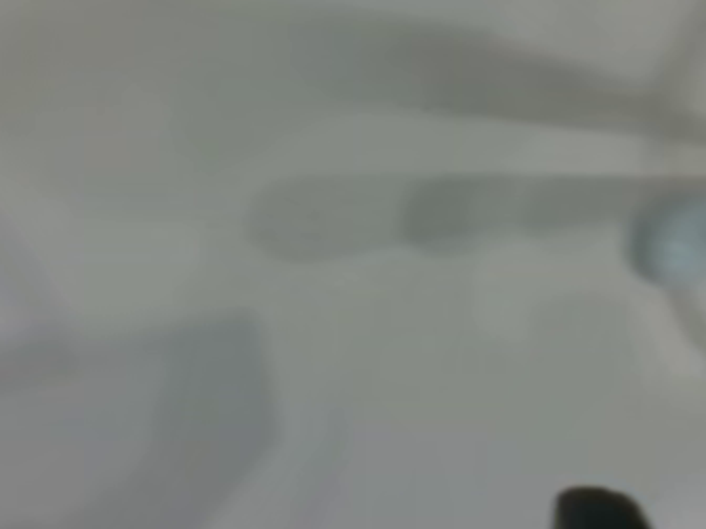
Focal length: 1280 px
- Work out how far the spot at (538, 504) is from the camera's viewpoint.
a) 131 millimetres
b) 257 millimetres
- b)
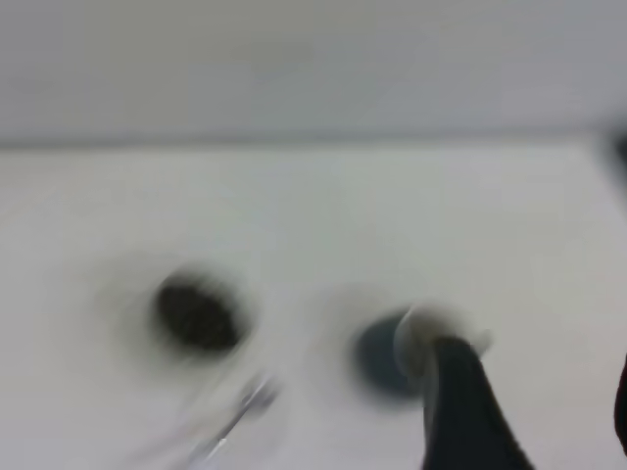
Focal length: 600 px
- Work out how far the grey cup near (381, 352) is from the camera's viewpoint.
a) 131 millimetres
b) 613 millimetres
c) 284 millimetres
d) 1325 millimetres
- b)
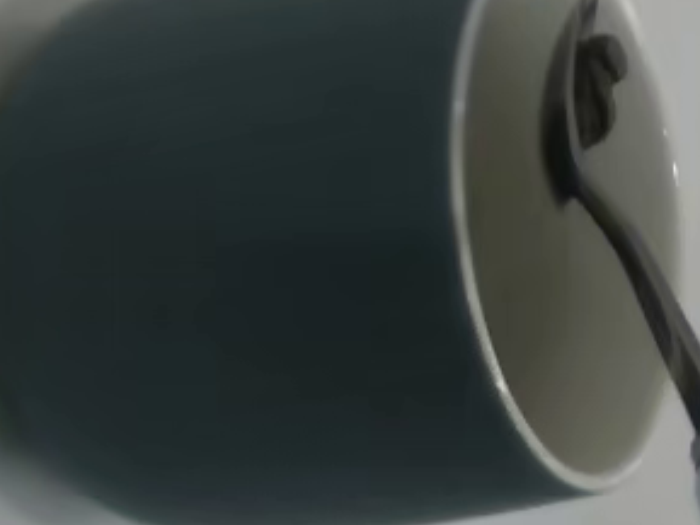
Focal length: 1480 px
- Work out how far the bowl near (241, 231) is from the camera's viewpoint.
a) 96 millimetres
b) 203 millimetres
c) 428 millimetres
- b)
